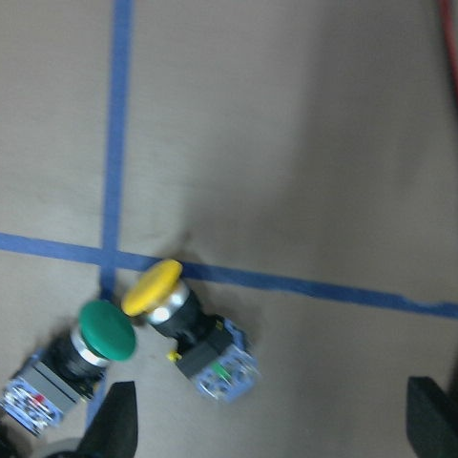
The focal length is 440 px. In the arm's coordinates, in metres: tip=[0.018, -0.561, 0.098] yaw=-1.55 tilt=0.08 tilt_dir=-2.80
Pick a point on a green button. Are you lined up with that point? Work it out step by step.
Green button: pixel (107, 329)
Where the gripper would land: (250, 292)
Error right in the image ≈ -0.078 m
Error up in the image ≈ -0.008 m
Image right, in the arm's axes = (cos(yaw), sin(yaw)) = (cos(-1.55), sin(-1.55)) = (0.021, -1.000)
Image up, in the arm's axes = (-sin(yaw), cos(yaw)) = (1.000, 0.021)
Move = error right × image right + error up × image up = -0.078 × (0.021, -1.000) + (-0.008) × (1.000, 0.021) = (-0.010, 0.078) m
Goal = tip + move = (0.018, -0.561) + (-0.010, 0.078) = (0.008, -0.483) m
Length of the move = √((-0.010)² + 0.078²) = 0.079 m
Lined up (within 0.02 m)? 0.079 ≥ 0.02, so no
